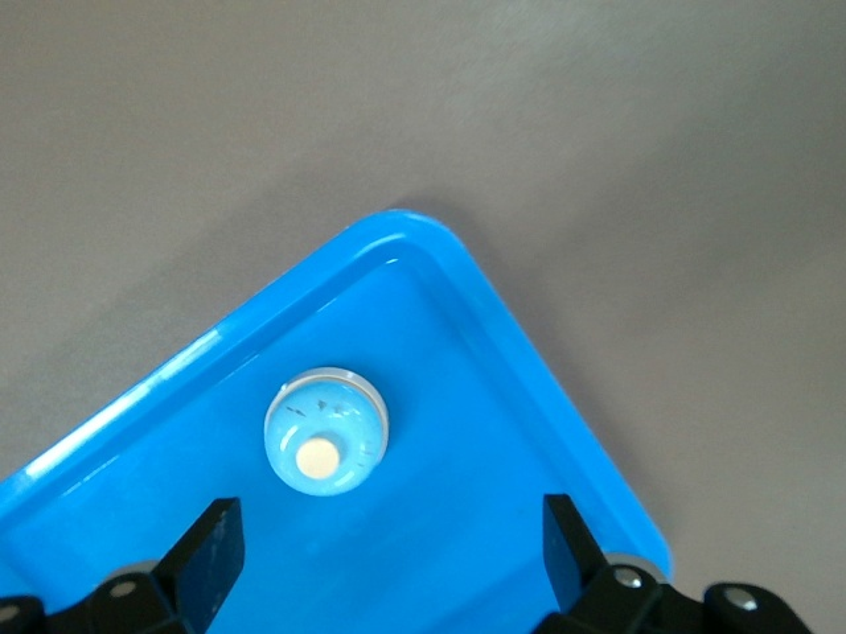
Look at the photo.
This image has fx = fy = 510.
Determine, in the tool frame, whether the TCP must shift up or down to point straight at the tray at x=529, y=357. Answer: Up.
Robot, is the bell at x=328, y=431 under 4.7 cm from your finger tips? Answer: No.
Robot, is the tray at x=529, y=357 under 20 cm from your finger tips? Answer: Yes.
